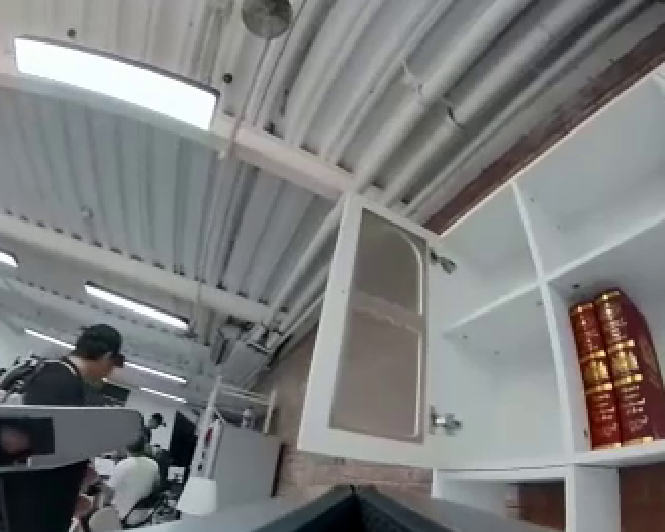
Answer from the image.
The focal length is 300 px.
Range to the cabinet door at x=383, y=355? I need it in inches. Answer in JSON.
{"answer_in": 23.1}
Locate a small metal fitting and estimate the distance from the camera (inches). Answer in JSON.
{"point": [447, 421], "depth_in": 21.7}
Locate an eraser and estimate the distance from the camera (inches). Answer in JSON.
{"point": null, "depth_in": null}
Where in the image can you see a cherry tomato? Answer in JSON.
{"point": null}
